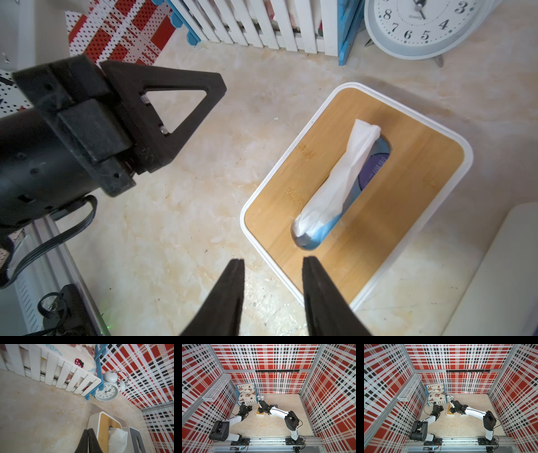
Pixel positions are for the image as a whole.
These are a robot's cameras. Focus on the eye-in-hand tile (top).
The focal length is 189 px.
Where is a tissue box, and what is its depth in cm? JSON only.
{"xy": [407, 180], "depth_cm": 15.7}
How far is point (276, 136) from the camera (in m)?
0.274
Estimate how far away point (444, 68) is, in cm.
22.3
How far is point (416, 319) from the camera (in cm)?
17.9
